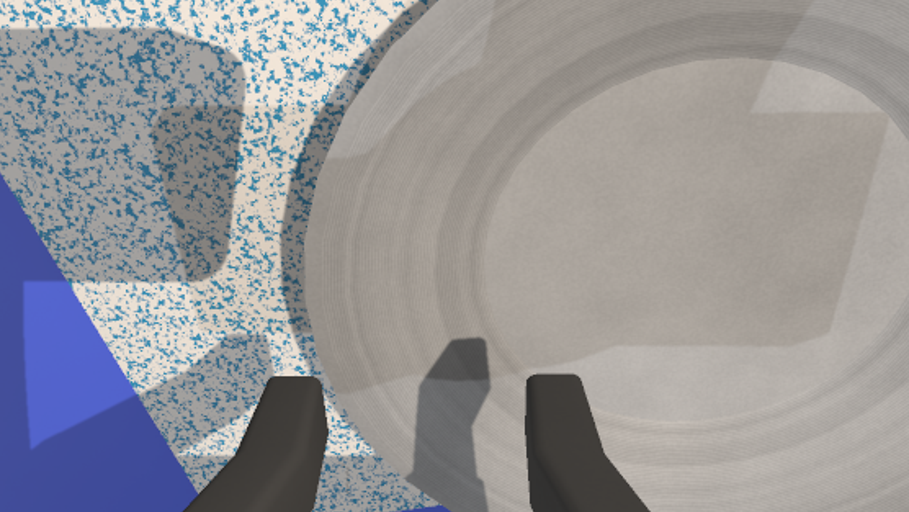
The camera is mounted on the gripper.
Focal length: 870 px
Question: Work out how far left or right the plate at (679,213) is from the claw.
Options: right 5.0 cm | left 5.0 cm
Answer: right 5.0 cm

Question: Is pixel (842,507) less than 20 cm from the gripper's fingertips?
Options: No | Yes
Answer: Yes

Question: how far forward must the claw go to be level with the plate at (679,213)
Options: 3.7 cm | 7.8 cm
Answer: 3.7 cm

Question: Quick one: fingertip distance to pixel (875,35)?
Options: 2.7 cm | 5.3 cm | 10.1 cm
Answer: 10.1 cm

